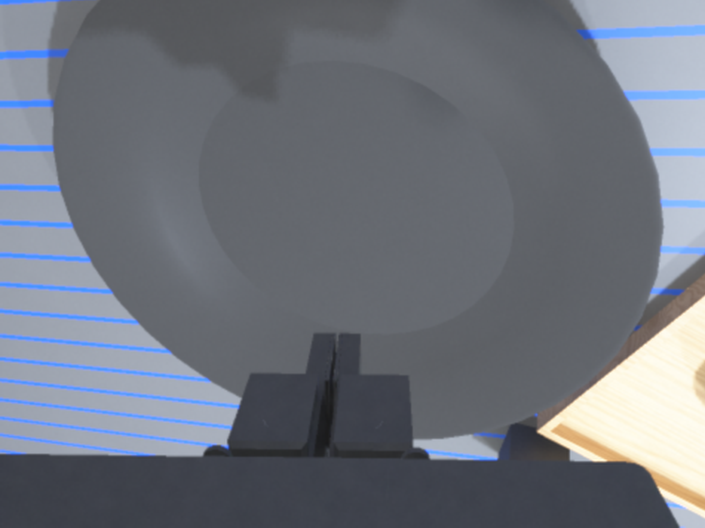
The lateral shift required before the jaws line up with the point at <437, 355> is 3.5 cm right.
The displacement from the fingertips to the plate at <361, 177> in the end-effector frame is 0.3 cm right, 2.6 cm up and 8.6 cm forward.
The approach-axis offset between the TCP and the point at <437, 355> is 9.6 cm.
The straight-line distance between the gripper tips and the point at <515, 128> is 9.7 cm.
